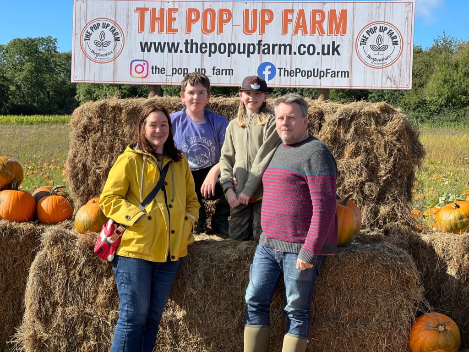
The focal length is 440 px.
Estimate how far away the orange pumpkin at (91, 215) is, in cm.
368.2
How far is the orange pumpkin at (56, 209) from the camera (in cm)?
414.8
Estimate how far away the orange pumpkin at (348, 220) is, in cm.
345.9
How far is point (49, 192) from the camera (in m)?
4.39
